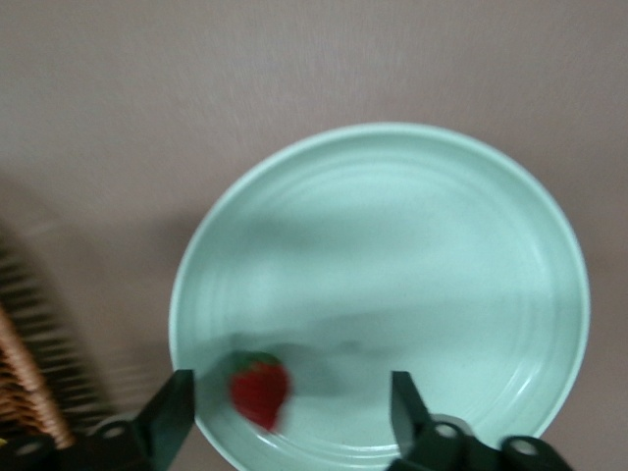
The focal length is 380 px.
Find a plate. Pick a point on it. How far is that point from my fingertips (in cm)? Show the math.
Where the fingertips would meet: pixel (293, 383), depth ≈ 16.4 cm
Plate: pixel (412, 245), depth ≈ 19.0 cm
Ahead = object depth - fingertip depth = 19.0 - 16.4 = 2.6 cm
Right of the fingertips ≈ 5.8 cm
Down from the fingertips ≈ -5.9 cm
Distance = √(ahead² + right² + down²) = √(2.6² + 5.8² + (-5.9)²) = 8.7 cm
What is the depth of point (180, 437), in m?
0.136
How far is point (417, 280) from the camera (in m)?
0.194
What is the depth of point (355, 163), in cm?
17.3
